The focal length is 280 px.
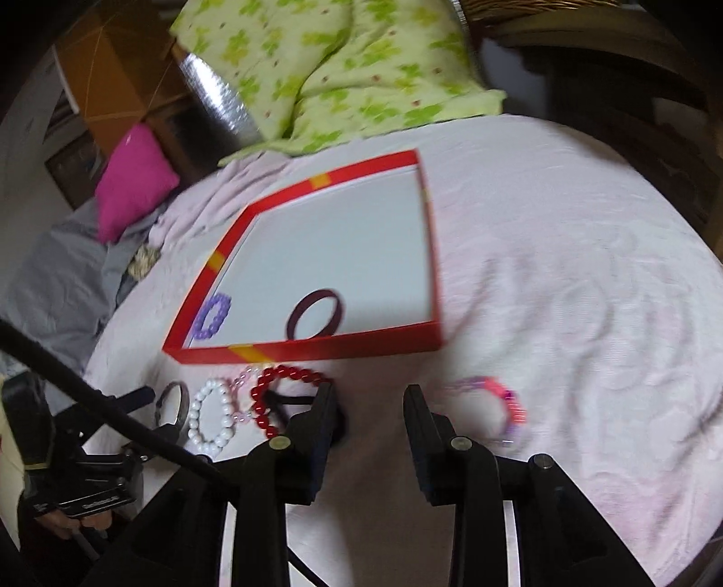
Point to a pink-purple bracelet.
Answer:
[501, 402]

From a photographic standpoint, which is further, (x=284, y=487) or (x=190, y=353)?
(x=190, y=353)

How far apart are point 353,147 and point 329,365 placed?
498mm

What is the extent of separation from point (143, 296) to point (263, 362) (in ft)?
1.589

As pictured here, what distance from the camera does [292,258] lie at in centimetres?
27.8

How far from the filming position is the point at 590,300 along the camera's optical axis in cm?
14.7

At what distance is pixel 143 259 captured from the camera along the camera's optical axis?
1.951ft

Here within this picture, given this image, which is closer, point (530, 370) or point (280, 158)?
point (530, 370)

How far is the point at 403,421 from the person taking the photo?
0.147 meters

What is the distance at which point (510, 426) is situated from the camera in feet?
0.410

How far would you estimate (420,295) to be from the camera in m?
0.195

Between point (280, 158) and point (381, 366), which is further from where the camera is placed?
point (280, 158)

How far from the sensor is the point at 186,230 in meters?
0.590

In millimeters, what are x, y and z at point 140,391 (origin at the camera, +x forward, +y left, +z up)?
(195, 217, -70)

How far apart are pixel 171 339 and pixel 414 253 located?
0.256m

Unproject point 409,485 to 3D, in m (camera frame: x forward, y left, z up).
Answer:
(0.125, -0.023, -0.087)

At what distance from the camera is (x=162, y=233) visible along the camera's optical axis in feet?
2.005

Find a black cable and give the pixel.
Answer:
[113, 415]

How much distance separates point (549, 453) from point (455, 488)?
0.084 meters
